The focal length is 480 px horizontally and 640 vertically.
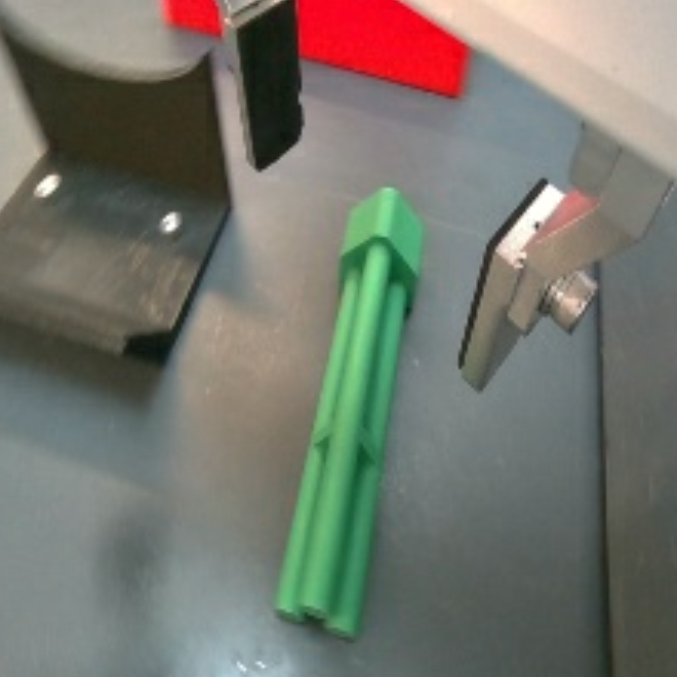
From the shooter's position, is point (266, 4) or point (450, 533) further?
point (450, 533)

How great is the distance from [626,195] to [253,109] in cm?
12.4

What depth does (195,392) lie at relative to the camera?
22.7 cm

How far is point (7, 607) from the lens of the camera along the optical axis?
184 mm

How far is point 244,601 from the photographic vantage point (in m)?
0.19

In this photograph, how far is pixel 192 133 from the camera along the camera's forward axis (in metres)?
0.25

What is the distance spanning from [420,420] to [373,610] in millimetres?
67

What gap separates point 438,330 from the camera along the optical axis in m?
0.25

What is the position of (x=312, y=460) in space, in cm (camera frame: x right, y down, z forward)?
(-1.1, 3.8, 20.0)

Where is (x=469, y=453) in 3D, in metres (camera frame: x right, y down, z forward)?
(0.059, 0.039, 0.216)

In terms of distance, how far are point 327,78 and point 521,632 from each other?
0.29 meters

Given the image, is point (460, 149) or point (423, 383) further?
point (460, 149)

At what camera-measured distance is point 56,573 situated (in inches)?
7.47

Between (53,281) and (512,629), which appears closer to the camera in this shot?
(512,629)

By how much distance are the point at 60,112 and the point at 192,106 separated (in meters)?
0.09

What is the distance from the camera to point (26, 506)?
20.1cm

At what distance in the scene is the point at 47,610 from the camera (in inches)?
7.24

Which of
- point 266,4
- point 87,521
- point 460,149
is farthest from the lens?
point 460,149

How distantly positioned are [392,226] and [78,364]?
6.26 inches

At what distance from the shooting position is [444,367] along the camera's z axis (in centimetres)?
23.6

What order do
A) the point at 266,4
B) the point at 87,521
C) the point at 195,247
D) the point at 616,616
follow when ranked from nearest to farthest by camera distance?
1. the point at 266,4
2. the point at 616,616
3. the point at 87,521
4. the point at 195,247

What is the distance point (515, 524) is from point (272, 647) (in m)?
0.11

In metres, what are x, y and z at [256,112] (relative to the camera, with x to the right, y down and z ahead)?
(-0.029, -0.060, 0.168)
